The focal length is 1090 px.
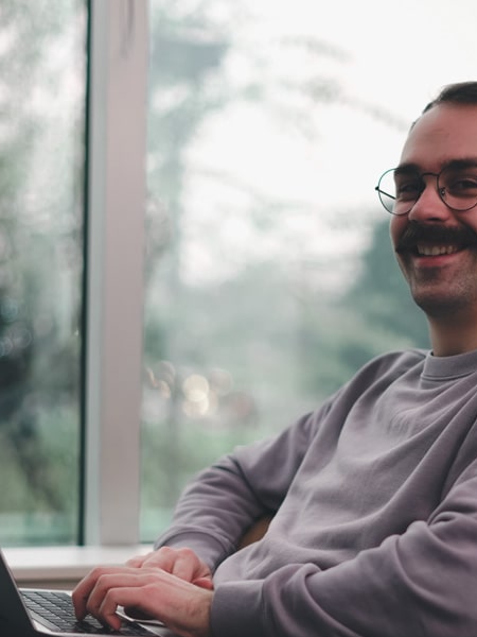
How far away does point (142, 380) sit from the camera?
255 cm

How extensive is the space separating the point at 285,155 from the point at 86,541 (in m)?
1.04

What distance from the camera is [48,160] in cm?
258

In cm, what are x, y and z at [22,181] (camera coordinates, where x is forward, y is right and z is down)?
(256, -50, -31)

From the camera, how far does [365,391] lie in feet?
6.15

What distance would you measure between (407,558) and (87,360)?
4.91ft

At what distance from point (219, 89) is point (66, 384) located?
0.79 meters

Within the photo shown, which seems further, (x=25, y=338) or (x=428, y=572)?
(x=25, y=338)

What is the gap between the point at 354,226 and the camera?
268cm

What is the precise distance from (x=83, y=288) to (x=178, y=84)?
53 centimetres

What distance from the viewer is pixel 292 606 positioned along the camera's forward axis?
49.6 inches

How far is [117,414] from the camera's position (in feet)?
8.18

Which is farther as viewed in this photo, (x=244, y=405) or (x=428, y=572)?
(x=244, y=405)

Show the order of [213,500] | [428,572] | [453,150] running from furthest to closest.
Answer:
[213,500], [453,150], [428,572]

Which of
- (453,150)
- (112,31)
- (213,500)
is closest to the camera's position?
(453,150)

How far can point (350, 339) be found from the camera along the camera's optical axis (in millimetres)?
2687

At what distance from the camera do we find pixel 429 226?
5.29 feet

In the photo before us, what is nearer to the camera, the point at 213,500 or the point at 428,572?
the point at 428,572

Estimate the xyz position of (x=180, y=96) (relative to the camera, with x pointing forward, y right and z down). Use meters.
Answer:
(2.62, -0.13, -0.52)

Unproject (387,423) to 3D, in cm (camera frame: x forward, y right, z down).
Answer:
(171, 24, 17)

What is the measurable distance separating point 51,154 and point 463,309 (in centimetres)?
130

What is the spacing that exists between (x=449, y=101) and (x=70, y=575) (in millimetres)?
1280

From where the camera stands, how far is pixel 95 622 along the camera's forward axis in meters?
1.42
